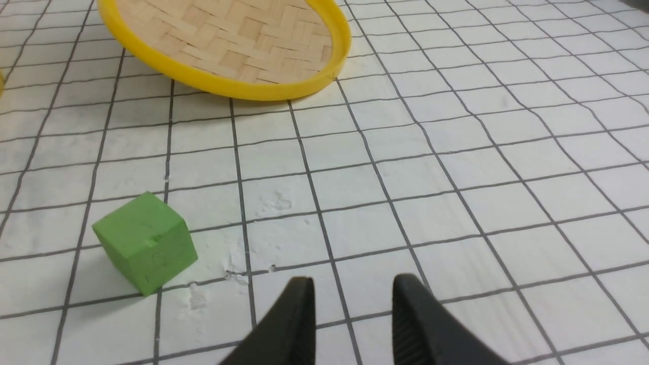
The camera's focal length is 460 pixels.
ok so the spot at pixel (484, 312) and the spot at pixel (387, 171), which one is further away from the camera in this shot the spot at pixel (387, 171)
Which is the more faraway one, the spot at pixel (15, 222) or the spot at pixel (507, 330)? the spot at pixel (15, 222)
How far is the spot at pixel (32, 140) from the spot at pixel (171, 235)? 19.1 centimeters
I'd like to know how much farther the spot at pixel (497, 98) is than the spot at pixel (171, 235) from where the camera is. 15.7 centimeters
